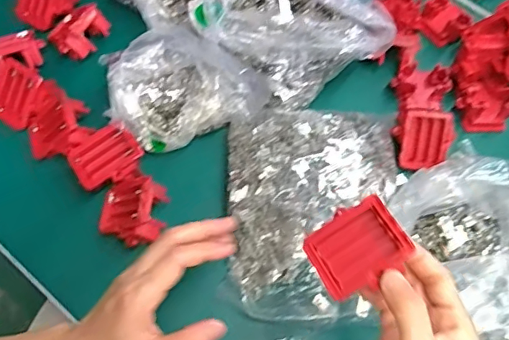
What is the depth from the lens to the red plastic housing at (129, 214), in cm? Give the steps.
Edge pixels: (133, 173), (133, 247)
True size across the view ≈ 7.1 cm
Size in pixels = 247 − 173 = 74 px
Focal length ≈ 490 px
Distance = focal length × true size / size in pixels = 490 × 7.1 / 74 = 47.0 cm
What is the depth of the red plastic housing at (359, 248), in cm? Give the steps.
Edge pixels: (319, 277), (396, 221)
True size across the view ≈ 6.8 cm
Size in pixels = √((396 − 319)² + (277 − 221)²) = 95 px
Distance = focal length × true size / size in pixels = 490 × 6.8 / 95 = 35.1 cm
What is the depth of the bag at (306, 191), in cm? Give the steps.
Edge pixels: (310, 109), (310, 321)
True size across the view ≈ 20.8 cm
Size in pixels = 321 − 109 = 212 px
Distance = focal length × true size / size in pixels = 490 × 20.8 / 212 = 48.1 cm
